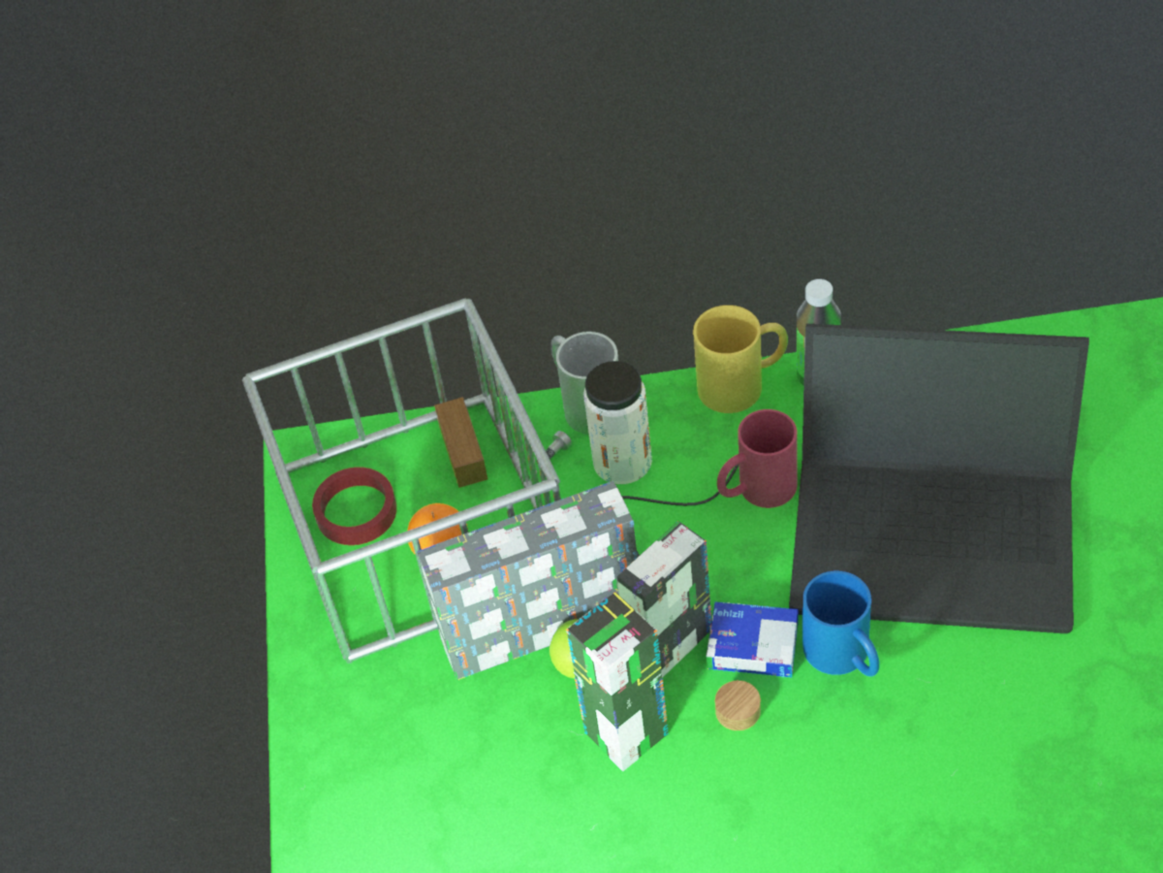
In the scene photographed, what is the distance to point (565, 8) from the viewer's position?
3.917 meters

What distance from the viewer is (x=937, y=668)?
2019mm

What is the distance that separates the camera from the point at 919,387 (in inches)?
82.78

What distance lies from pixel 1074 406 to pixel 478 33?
6.930ft

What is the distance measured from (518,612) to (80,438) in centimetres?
154.5

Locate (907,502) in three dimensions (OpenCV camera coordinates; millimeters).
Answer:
(367, 75, 2139)

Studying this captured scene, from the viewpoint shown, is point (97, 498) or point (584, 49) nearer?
point (97, 498)

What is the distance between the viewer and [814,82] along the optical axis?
3.710 m

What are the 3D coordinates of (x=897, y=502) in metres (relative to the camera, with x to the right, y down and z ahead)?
(0.356, 0.075, 2.141)

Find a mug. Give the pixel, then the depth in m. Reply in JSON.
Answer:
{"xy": [735, 370], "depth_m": 2.197}

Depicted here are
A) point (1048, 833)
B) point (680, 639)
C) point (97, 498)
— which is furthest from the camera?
point (97, 498)

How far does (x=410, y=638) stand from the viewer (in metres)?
2.094

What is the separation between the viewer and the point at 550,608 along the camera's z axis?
202.6 cm

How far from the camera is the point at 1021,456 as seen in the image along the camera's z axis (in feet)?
6.999

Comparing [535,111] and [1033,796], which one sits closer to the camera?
[1033,796]

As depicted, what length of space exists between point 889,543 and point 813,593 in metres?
0.147

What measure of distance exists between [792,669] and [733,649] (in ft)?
0.220

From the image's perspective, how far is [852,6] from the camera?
3.841 m

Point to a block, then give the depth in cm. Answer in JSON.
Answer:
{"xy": [460, 442], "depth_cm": 221.5}
